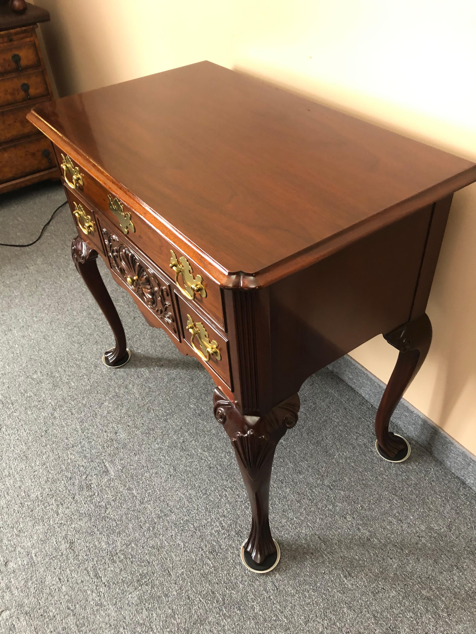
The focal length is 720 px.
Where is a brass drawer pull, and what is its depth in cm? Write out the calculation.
Position in the image: (186, 277)
Endpoints: (170, 250), (202, 296)
Size in pixels = sqrt((202 - 170)**2 + (296 - 250)**2) = 56 px
Real size ~ 9.6 cm
Distance = focal length * real size / size in pixels = 720 * 9.6 / 56 = 123.4 cm
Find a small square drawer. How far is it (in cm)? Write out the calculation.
Position in the image: (204, 342)
Endpoints: (175, 293), (232, 388)
Size in pixels = sqrt((232 - 175)**2 + (388 - 293)**2) = 111 px
Real size ~ 19.9 cm
Distance = focal length * real size / size in pixels = 720 * 19.9 / 111 = 129.1 cm
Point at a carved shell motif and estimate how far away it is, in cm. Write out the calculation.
Position in the image: (139, 278)
Endpoints: (102, 230), (176, 333)
Size in pixels = sqrt((176 - 102)**2 + (333 - 230)**2) = 127 px
Real size ~ 25.2 cm
Distance = focal length * real size / size in pixels = 720 * 25.2 / 127 = 142.9 cm
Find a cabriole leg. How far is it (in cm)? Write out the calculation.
Position in the image: (256, 469)
Endpoints: (255, 416), (261, 572)
Size in pixels = sqrt((261 - 255)**2 + (572 - 416)**2) = 156 px
Real size ~ 28.6 cm
Distance = focal length * real size / size in pixels = 720 * 28.6 / 156 = 132.0 cm
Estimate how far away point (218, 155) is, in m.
1.326
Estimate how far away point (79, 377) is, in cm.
203.1
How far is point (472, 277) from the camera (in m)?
1.397
